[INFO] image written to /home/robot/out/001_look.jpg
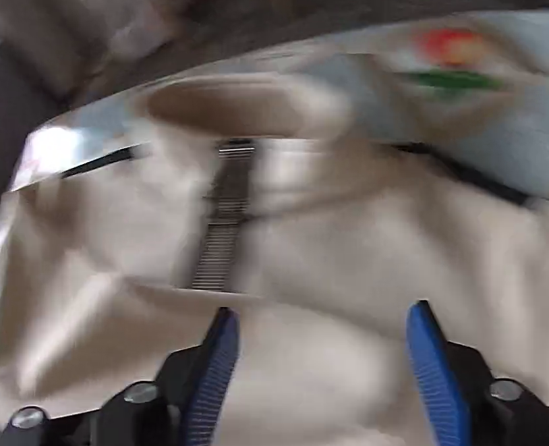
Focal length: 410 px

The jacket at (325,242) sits 25cm from the camera.
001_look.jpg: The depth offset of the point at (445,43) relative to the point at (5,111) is -88cm.
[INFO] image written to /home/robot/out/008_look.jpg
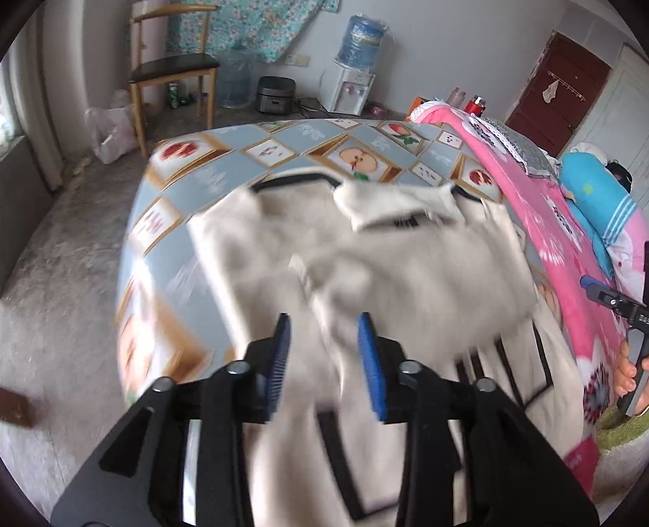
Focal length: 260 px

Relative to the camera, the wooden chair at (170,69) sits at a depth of 68cm.
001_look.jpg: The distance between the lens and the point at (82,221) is 35cm.
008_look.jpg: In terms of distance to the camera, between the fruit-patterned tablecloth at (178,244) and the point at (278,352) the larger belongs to the fruit-patterned tablecloth at (178,244).
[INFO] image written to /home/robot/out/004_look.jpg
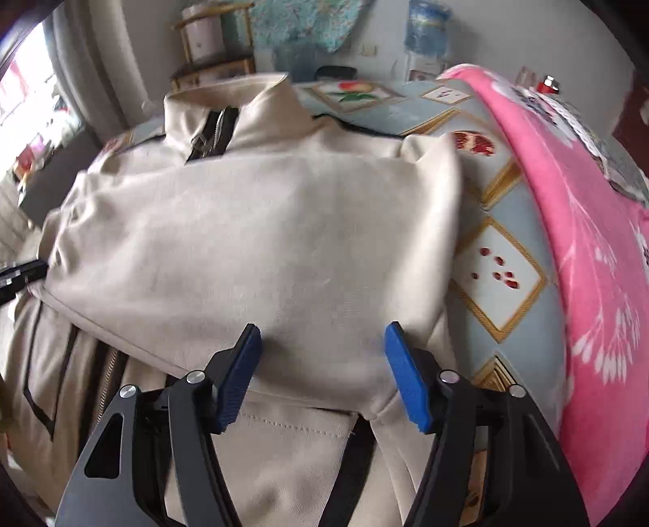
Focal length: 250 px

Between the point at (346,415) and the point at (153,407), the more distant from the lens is the point at (346,415).
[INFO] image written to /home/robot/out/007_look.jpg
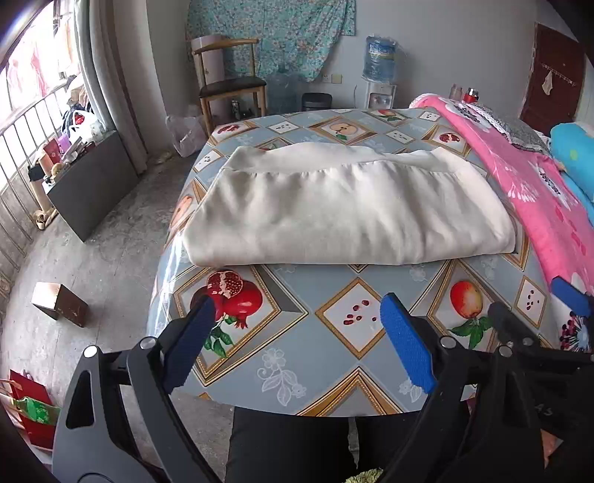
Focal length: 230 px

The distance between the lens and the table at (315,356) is 20cm.
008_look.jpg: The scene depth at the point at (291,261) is 23cm.
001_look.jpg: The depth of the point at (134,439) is 7cm.
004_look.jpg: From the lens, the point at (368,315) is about 13cm away.
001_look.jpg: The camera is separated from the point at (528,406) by 7cm.
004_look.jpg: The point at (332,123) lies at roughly 24cm from the camera.
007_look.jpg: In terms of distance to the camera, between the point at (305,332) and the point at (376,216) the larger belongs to the point at (376,216).
